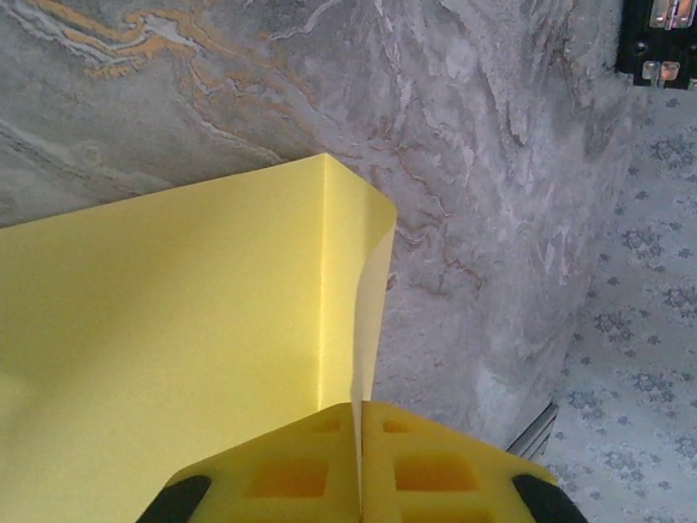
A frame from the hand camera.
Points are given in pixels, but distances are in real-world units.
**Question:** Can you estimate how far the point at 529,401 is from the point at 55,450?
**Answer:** ~0.471 meters

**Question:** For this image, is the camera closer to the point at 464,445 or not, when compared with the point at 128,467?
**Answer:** yes

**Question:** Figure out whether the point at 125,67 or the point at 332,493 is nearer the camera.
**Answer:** the point at 332,493

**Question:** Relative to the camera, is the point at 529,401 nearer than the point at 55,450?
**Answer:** no

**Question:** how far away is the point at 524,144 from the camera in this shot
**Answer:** ~0.251 meters

